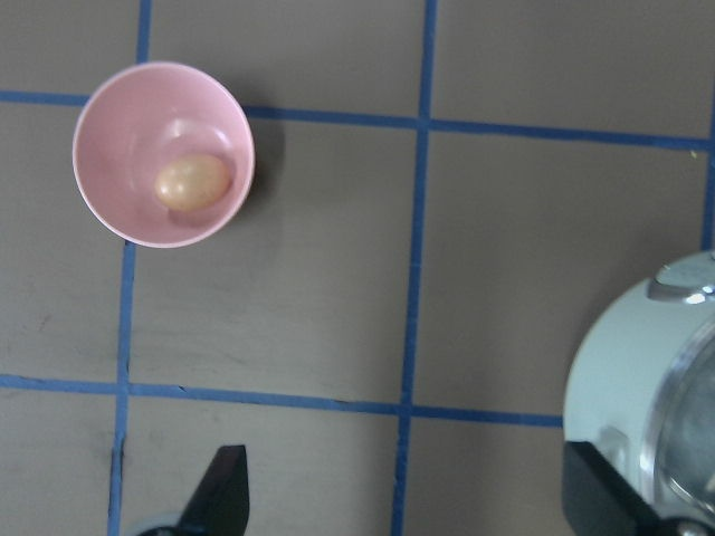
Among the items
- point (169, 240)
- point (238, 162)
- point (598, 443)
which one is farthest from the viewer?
point (238, 162)

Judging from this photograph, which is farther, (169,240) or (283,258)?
(283,258)

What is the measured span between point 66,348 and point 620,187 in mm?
489

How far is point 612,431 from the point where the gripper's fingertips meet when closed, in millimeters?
225

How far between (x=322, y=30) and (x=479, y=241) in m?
0.221

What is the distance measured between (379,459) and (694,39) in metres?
0.441

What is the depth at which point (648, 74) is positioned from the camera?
1.416ft

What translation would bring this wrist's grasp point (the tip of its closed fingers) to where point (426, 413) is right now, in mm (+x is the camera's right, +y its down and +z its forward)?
(43, 64, 279)

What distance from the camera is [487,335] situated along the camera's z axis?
1.436 feet

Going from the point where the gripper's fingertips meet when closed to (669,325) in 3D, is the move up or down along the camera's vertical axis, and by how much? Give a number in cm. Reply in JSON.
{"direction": "up", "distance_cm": 2.3}

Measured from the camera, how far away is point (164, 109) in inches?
16.51

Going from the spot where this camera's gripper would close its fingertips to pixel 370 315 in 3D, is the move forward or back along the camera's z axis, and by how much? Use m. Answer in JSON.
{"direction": "forward", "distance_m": 0.278}

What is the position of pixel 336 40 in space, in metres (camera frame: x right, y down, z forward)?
(-0.020, -0.193, 0.435)

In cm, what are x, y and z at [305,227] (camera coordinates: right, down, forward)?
(-4.6, -3.6, 43.8)

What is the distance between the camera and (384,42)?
17.08 inches

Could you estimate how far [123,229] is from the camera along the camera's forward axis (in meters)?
0.387

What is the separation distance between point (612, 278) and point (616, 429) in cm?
15.4

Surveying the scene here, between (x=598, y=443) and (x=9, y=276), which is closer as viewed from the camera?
(x=598, y=443)

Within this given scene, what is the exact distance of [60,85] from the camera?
438mm

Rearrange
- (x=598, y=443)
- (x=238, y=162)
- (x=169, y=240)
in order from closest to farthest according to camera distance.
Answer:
(x=598, y=443) → (x=169, y=240) → (x=238, y=162)

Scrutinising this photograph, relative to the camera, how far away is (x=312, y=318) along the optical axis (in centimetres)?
43.9

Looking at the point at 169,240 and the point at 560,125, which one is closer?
the point at 169,240

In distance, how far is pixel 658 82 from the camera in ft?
1.416

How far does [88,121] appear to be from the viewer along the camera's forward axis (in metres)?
0.392

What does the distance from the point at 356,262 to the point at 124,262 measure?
0.198m

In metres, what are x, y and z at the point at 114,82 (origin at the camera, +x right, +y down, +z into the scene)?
(-0.184, -0.141, 0.387)

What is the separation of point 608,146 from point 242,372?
36.2 cm
